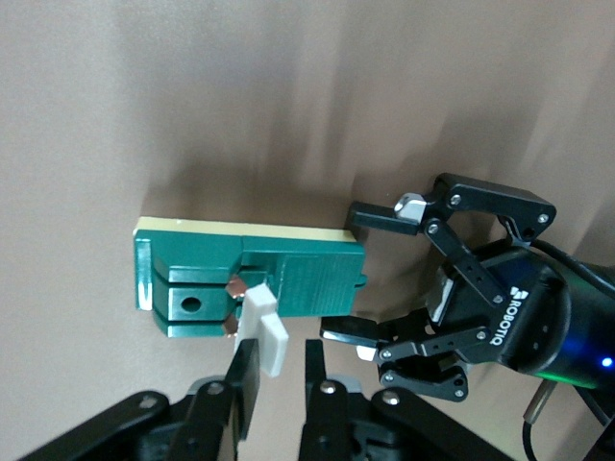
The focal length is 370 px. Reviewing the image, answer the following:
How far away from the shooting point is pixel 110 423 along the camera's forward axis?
100mm

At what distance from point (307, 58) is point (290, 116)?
29 millimetres

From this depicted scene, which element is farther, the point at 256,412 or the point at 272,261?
the point at 256,412

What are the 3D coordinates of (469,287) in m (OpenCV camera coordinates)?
(0.090, 0.031, 0.209)

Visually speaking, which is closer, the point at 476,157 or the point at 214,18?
the point at 214,18

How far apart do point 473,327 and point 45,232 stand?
0.237 metres

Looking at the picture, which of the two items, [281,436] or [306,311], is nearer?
[306,311]

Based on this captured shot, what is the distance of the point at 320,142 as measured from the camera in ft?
0.653

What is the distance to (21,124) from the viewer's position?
6.52 inches

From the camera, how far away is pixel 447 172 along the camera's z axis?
224 millimetres

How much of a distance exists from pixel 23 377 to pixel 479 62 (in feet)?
1.051

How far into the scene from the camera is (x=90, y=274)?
20.3 cm

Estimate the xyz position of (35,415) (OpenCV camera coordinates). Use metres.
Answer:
(-0.176, 0.118, 0.236)

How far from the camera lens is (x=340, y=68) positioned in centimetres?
18.5

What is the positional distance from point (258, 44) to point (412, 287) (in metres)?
0.180

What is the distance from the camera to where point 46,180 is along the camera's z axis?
0.583 ft

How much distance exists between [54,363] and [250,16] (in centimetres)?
22.6

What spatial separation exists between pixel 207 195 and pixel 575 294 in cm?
20.3

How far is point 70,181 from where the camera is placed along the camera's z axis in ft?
0.591

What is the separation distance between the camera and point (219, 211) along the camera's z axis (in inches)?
8.03

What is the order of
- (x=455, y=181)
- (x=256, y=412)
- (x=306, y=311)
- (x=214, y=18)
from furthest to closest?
(x=256, y=412)
(x=306, y=311)
(x=455, y=181)
(x=214, y=18)

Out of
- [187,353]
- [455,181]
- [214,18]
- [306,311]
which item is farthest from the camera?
[187,353]

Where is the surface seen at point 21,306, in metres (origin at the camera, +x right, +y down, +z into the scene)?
(-0.159, 0.041, 0.203)
